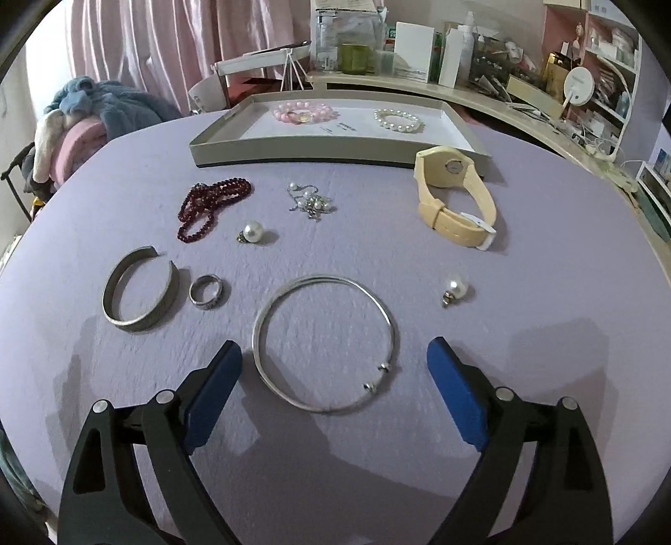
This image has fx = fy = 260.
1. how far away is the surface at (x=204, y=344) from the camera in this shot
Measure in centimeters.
12.0
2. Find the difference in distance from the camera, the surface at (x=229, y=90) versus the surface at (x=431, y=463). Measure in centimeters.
53.1
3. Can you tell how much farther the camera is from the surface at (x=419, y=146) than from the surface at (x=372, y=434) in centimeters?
9.9
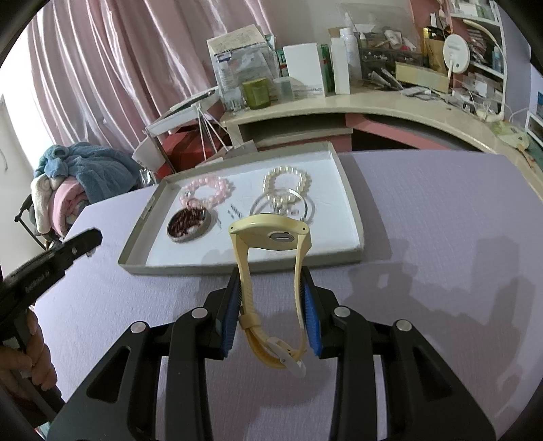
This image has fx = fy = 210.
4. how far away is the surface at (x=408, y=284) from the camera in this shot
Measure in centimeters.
15.3
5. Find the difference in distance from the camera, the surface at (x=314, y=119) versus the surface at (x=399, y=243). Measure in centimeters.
44.6
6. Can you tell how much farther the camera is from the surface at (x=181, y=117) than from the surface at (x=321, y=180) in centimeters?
25.9
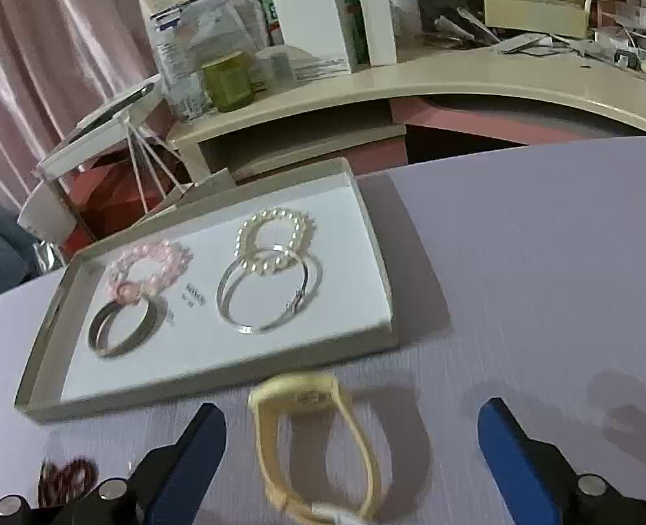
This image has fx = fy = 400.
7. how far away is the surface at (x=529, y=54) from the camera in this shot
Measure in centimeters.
60.0
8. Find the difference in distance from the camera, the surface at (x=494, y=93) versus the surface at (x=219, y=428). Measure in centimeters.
40.9
